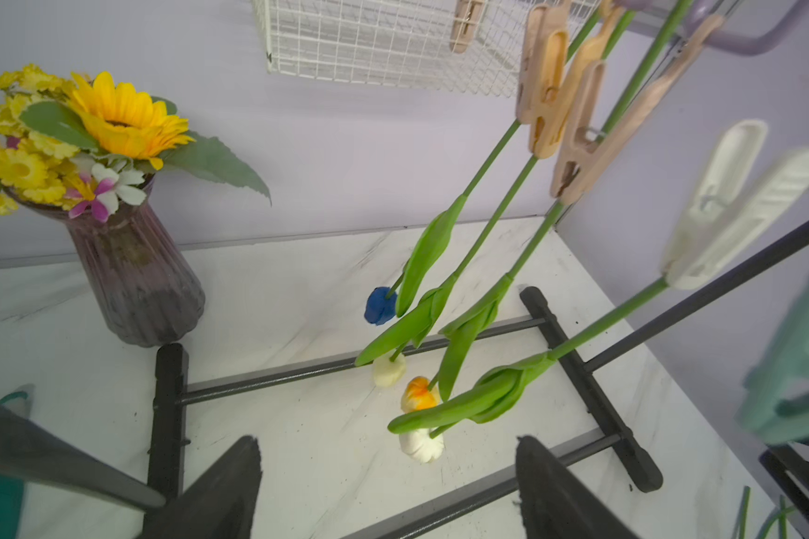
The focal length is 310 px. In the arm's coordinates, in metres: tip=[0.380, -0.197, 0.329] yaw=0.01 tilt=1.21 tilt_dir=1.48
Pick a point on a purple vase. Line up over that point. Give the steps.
Purple vase: at (137, 285)
Going straight down, the gripper lands at: (317, 537)
Gap right in the picture ≈ -0.218 m
Gap up in the picture ≈ 0.182 m
Picture right, in the arm's axes = (cos(yaw), sin(yaw)) = (cos(0.01), sin(0.01)) = (1.000, 0.010)
Picture up, in the arm's axes = (-sin(yaw), cos(yaw)) = (-0.010, 1.000)
Move = gap right × picture right + gap up × picture up = -0.218 × (1.000, 0.010) + 0.182 × (-0.010, 1.000) = (-0.220, 0.180) m
Target = tip + move = (0.380, -0.197) + (-0.220, 0.180) = (0.160, -0.017) m
Distance to move = √((-0.220)² + 0.180²) = 0.284 m
Lined up before the move (within 0.02 m)? 0.284 ≥ 0.02, so no
